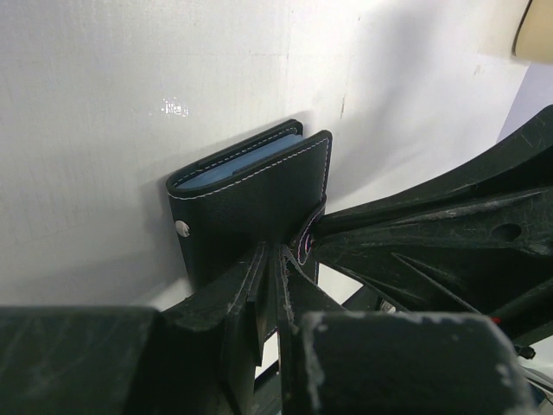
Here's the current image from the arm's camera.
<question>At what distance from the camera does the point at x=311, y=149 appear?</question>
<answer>Roughly 14.9 cm.</answer>
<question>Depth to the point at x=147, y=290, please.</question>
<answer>About 13.4 cm from the camera.</answer>
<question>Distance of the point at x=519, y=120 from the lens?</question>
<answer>It's about 57.2 cm away.</answer>
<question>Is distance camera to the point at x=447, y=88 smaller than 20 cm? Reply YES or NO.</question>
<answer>NO</answer>
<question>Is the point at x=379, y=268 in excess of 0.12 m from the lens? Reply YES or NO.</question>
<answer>YES</answer>
